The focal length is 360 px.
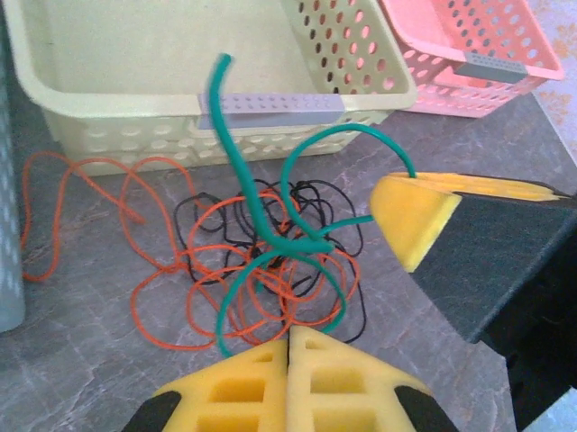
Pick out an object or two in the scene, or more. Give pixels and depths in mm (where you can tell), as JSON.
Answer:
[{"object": "yellow basket", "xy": [270, 109], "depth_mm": 170}, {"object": "counter", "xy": [80, 369], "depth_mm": 171}, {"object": "orange cable", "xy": [134, 316]}, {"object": "cables", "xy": [262, 271]}]

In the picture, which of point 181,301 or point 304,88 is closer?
point 181,301

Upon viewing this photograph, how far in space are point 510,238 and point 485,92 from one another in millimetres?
274

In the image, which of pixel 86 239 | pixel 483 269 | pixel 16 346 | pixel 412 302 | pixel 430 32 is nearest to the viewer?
pixel 483 269

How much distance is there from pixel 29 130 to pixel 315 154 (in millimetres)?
185

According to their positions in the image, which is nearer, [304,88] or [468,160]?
[304,88]

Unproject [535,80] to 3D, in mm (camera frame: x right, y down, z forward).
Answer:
(230, -125, 321)

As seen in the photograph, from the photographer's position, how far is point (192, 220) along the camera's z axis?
0.221 meters

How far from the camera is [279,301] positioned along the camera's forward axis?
22.4 cm

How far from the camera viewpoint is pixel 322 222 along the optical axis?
25.5 cm

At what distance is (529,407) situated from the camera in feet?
0.358

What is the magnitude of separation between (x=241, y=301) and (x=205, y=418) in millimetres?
156

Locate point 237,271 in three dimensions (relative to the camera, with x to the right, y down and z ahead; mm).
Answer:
(-29, 34, 221)

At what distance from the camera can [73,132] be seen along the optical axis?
157 mm

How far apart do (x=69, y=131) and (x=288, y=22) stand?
237mm

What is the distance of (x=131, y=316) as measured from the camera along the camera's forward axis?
0.618 ft

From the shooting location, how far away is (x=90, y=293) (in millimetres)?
185

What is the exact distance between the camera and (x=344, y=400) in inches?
2.37
